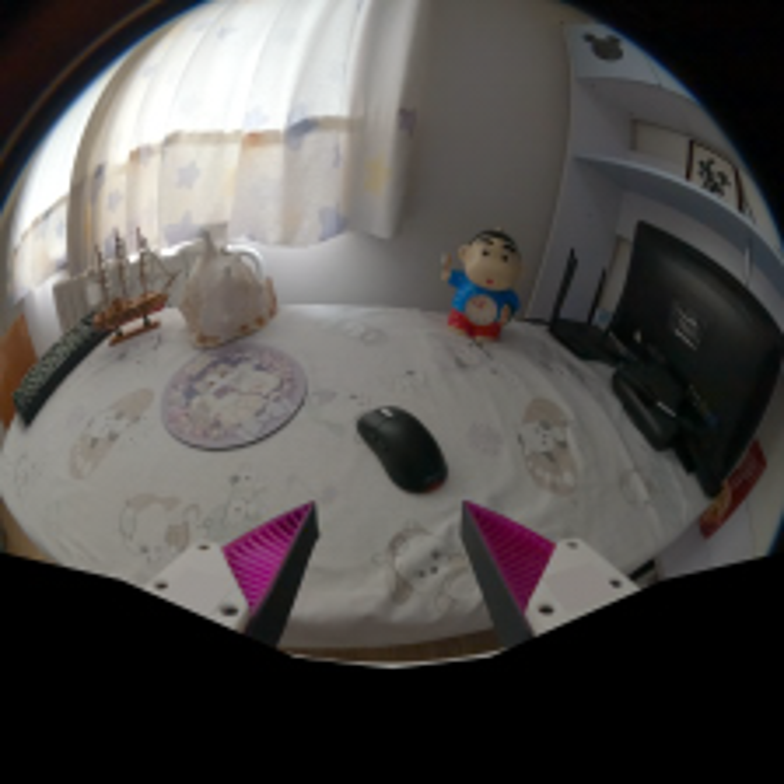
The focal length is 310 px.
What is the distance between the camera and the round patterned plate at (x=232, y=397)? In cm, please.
Approximately 37.7 cm.
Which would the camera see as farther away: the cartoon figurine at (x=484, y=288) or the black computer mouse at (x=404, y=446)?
The cartoon figurine.
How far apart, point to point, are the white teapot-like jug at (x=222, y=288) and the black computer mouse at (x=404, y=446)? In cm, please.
Around 37.8 cm.
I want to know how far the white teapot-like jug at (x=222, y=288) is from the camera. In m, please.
The white teapot-like jug at (x=222, y=288) sits about 0.421 m away.
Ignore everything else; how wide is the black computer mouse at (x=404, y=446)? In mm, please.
Best guess: 61 mm.
